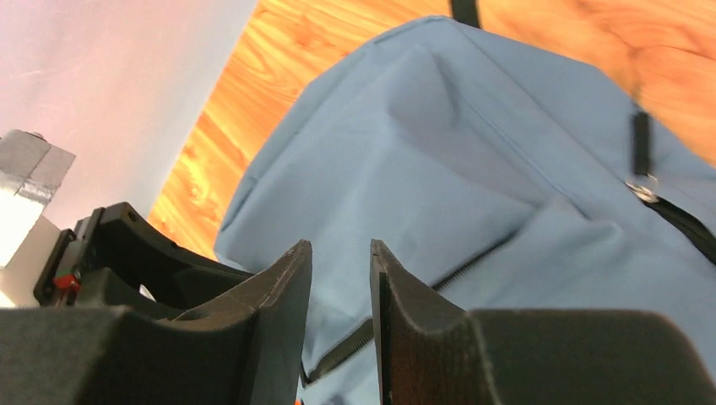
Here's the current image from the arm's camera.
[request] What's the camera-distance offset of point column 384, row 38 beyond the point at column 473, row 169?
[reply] 6.6 centimetres
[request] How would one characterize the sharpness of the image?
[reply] Somewhat soft and slightly blurred.
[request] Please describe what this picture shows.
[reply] A dark gripper is positioned above a blue-grey fabric item with black straps or trim, which lies on an orange-brown wood-grain surface beside a pale, smooth area.
